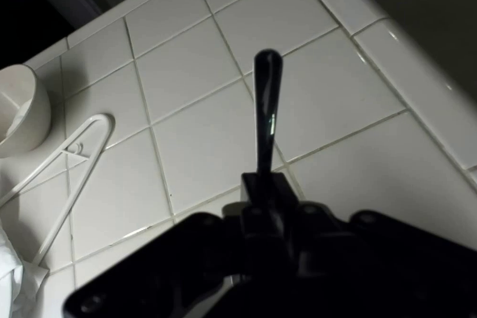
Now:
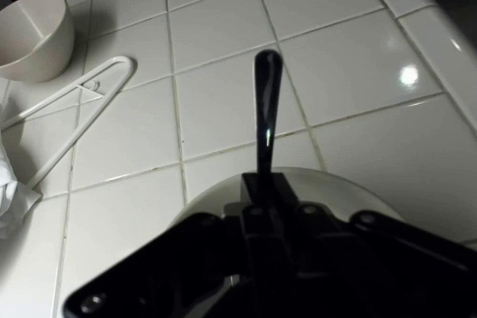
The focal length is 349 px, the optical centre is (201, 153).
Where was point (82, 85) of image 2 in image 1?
[66, 149]
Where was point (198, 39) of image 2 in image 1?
[168, 84]
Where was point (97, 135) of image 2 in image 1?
[89, 199]
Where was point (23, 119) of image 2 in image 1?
[17, 193]
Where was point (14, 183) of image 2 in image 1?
[20, 267]
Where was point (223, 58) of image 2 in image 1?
[195, 101]
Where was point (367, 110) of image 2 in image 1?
[338, 138]
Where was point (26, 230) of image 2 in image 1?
[40, 307]
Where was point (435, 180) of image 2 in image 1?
[411, 203]
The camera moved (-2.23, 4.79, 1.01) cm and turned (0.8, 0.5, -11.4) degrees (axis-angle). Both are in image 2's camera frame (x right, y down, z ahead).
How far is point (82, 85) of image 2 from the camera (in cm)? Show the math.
Match in image 1: (66, 149)
Lens distortion: small
Corrected for the turn = (66, 149) rotated by (-0.8, -0.5, 11.4) degrees = (66, 127)
Parallax in y = 127 - 85 = 42 px
Pixels from centre = 127 - 153 = -26 px
Depth = (focal length * move down - pixels from centre * move ahead) / parallax = (349 * 4.79 - (-26) * 1.01) / 42 = (1671.71 - (-26.26)) / 42 = 1697.97 / 42 = 40.4 cm
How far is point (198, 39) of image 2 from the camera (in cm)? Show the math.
Match in image 1: (168, 84)
Lens distortion: small
Corrected for the turn = (168, 84) rotated by (-0.8, -0.5, 11.4) degrees = (179, 84)
Parallax in y = 84 - 39 = 45 px
Pixels from centre = 84 - 153 = -69 px
Depth = (focal length * move down - pixels from centre * move ahead) / parallax = (349 * 4.79 - (-69) * 1.01) / 45 = (1671.71 - (-69.69)) / 45 = 1741.4 / 45 = 38.7 cm
